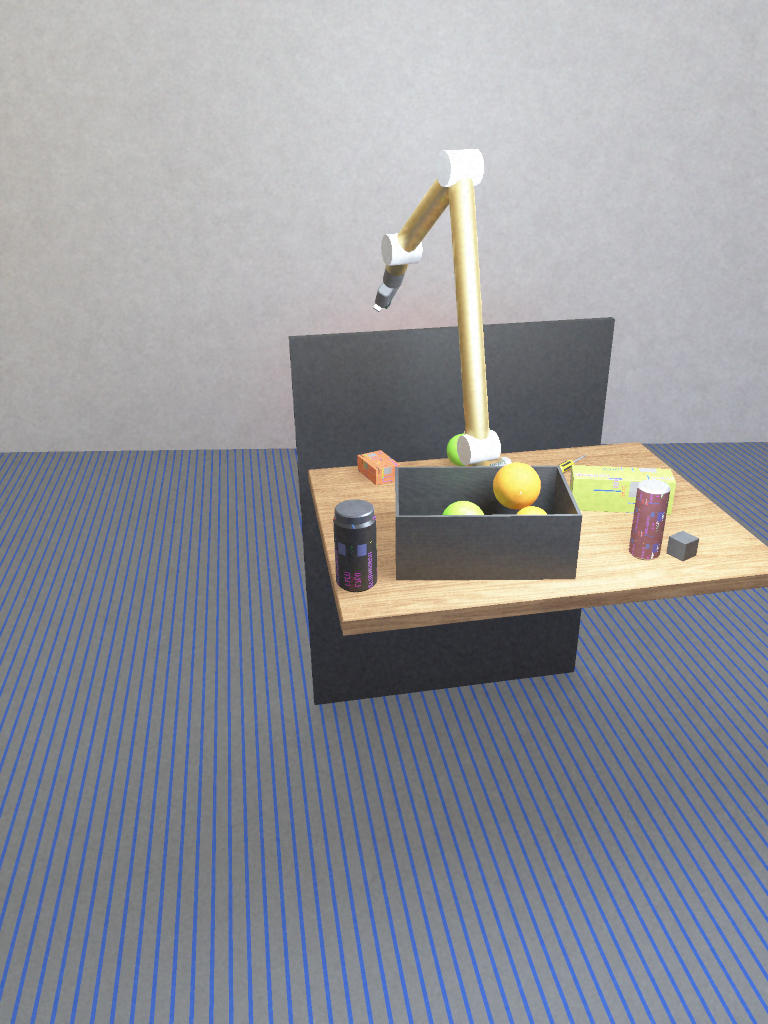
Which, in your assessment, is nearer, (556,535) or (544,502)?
(556,535)

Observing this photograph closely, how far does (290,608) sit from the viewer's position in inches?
109.71

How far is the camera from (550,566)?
1.332 meters

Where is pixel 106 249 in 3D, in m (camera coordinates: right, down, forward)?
(-1.258, -1.190, 3.643)

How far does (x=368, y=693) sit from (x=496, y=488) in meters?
1.141

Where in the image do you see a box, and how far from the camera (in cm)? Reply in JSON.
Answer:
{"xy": [377, 467], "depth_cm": 167.6}

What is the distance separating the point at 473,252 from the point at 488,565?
55.4 centimetres

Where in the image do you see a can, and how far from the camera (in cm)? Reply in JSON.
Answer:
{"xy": [649, 519], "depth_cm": 135.5}

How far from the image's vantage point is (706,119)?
340.1 cm

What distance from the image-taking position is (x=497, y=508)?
1501mm

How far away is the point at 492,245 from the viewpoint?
3.634 metres

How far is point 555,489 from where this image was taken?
1.477 metres

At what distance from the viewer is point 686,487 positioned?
1.653 meters

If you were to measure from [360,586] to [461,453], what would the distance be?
1.228 ft

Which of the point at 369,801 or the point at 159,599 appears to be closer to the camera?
the point at 369,801

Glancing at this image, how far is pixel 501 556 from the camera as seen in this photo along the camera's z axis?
132.4 centimetres

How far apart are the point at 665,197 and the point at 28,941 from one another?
139.84 inches

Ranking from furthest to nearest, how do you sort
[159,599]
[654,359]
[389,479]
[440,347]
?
[654,359]
[159,599]
[440,347]
[389,479]

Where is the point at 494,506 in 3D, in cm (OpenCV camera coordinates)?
(20.6, -1.0, 149.9)
